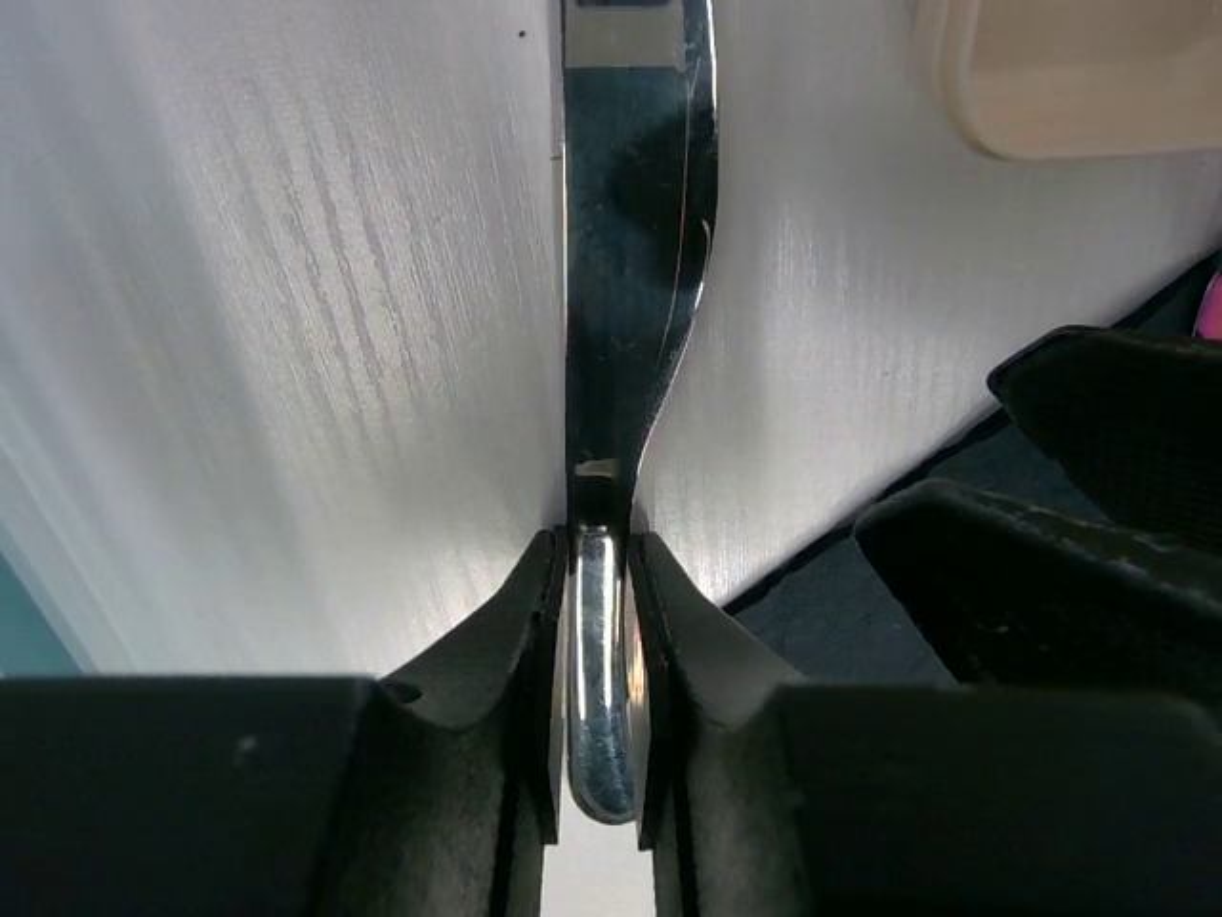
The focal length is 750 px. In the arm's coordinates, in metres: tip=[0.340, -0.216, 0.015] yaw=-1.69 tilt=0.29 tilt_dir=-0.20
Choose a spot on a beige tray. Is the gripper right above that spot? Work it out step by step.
Beige tray: at (1037, 77)
Spot straight below the gripper: (596, 554)
Offset right in the image ≈ 0.060 m
Offset up in the image ≈ 0.086 m
Image right, in the arm's axes = (cos(yaw), sin(yaw)) = (cos(-1.69), sin(-1.69)) = (-0.119, -0.993)
Image up, in the arm's axes = (-sin(yaw), cos(yaw)) = (0.993, -0.119)
Move = offset right · image right + offset up · image up = 0.060 · (-0.119, -0.993) + 0.086 · (0.993, -0.119) = (0.078, -0.070) m
Target = tip + move = (0.340, -0.216) + (0.078, -0.070) = (0.418, -0.286) m
Distance to move = √(0.078² + (-0.070)²) = 0.105 m
Lined up (within 0.02 m)? 0.105 ≥ 0.02, so no
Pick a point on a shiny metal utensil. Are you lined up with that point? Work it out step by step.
Shiny metal utensil: at (638, 56)
Spot straight below the gripper: (596, 554)
Offset right in the image ≈ 0.006 m
Offset up in the image ≈ 0.087 m
Image right, in the arm's axes = (cos(yaw), sin(yaw)) = (cos(-1.69), sin(-1.69)) = (-0.119, -0.993)
Image up, in the arm's axes = (-sin(yaw), cos(yaw)) = (0.993, -0.119)
Move = offset right · image right + offset up · image up = 0.006 · (-0.119, -0.993) + 0.087 · (0.993, -0.119) = (0.086, -0.016) m
Target = tip + move = (0.340, -0.216) + (0.086, -0.016) = (0.426, -0.232) m
Distance to move = √(0.086² + (-0.016)²) = 0.087 m
Lined up (within 0.02 m)? 0.087 ≥ 0.02, so no
